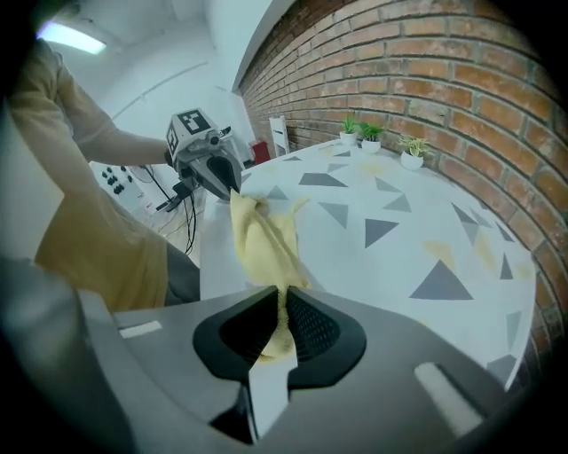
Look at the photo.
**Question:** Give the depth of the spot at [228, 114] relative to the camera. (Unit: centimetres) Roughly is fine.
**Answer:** Approx. 180 cm.

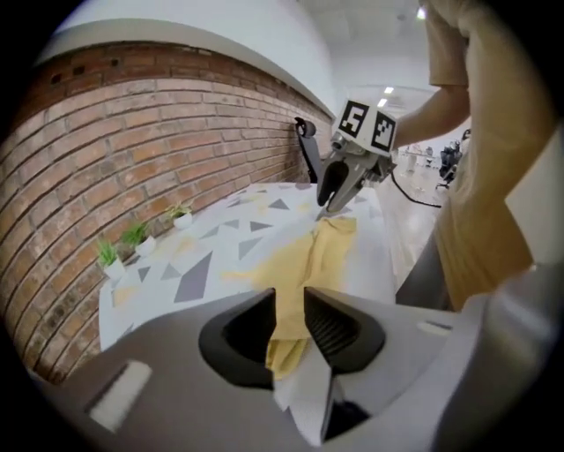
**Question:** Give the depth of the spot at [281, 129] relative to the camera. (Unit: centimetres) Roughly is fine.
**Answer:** Approx. 85 cm.

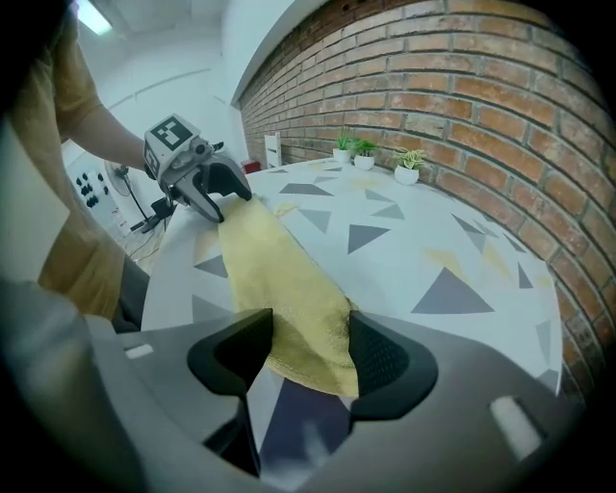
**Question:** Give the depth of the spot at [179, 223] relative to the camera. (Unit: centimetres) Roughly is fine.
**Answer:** Approx. 24 cm.

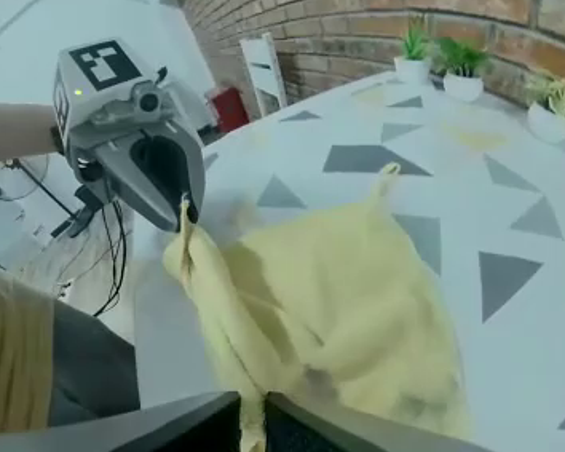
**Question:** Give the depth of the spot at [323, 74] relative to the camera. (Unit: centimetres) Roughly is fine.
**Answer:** Approx. 74 cm.

